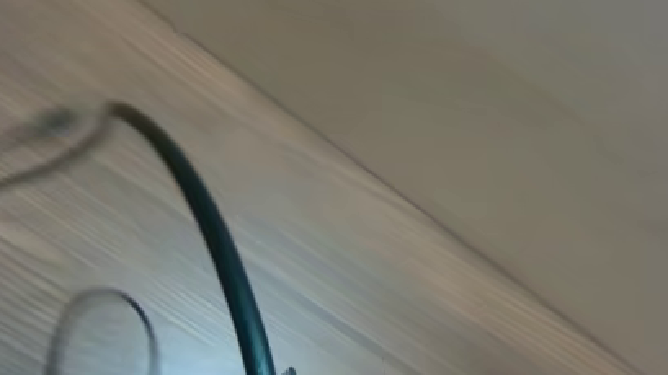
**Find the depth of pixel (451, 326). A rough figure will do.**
roughly 0.58 metres

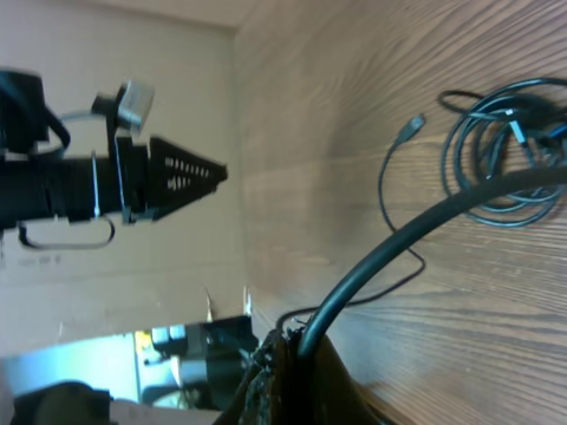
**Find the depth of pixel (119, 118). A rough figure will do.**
roughly 0.37 metres

